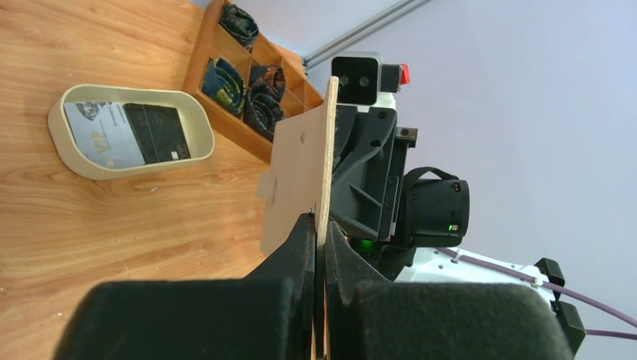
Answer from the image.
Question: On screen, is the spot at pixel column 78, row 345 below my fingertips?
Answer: Yes.

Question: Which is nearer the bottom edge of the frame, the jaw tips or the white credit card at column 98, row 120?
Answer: The jaw tips are nearer the bottom of the frame than the white credit card at column 98, row 120.

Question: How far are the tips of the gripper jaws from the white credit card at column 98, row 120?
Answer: The distance separating the white credit card at column 98, row 120 from the fingertips is 14 inches.

